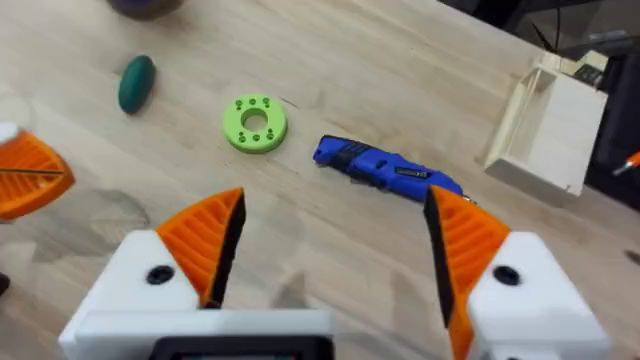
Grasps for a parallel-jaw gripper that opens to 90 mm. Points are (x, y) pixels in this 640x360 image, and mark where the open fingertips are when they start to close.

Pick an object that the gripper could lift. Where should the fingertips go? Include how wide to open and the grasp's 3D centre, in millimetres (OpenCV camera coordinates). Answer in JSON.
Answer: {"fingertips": [[111, 86], [162, 97]], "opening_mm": 75, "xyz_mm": [-272, -120, 529]}

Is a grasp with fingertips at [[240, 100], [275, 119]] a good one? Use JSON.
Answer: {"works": false, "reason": "finger_hits_object"}

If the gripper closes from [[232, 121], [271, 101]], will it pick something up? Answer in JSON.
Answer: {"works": false, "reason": "finger_hits_object"}

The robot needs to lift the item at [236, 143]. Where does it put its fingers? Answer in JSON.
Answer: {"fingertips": [[258, 125], [292, 120]]}

